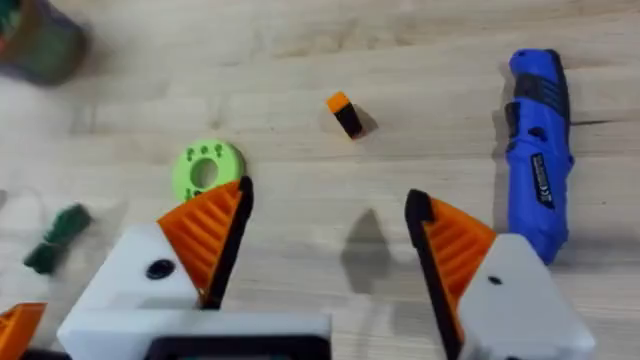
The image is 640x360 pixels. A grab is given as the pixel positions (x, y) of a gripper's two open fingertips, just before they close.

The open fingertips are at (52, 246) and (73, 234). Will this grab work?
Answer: No

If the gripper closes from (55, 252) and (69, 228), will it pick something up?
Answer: No

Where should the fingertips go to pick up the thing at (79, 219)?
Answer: [[40, 240], [70, 259]]

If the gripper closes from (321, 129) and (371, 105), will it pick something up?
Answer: Yes

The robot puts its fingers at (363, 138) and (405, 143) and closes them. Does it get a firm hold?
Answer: No

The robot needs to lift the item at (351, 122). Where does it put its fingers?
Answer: [[325, 123], [360, 99]]

